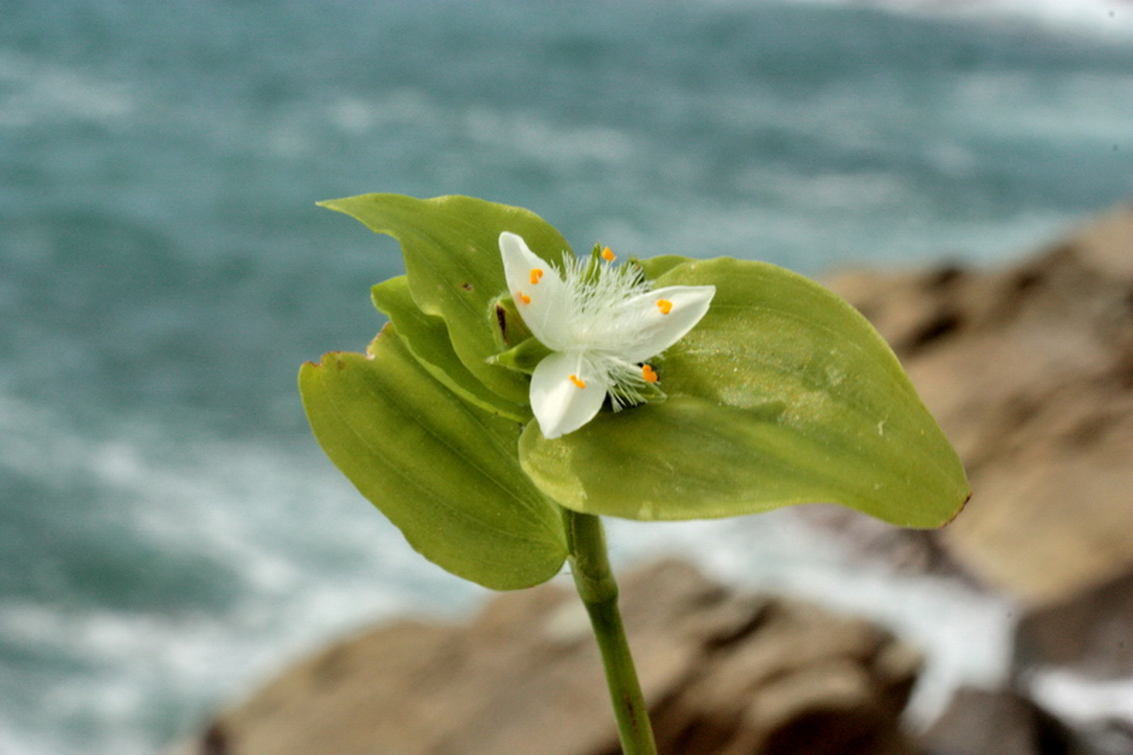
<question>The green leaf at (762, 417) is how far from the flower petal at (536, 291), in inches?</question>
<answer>0.9 in.</answer>
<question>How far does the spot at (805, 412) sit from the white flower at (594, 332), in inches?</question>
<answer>0.8 in.</answer>
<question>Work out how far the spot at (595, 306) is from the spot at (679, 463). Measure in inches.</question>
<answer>0.7 in.</answer>
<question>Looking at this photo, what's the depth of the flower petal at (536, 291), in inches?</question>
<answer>5.8 in.</answer>
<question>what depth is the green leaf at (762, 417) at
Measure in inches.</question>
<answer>5.7 in.</answer>
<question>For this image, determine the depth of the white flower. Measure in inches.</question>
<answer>5.8 in.</answer>
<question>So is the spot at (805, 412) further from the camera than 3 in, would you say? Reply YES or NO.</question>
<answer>YES.</answer>
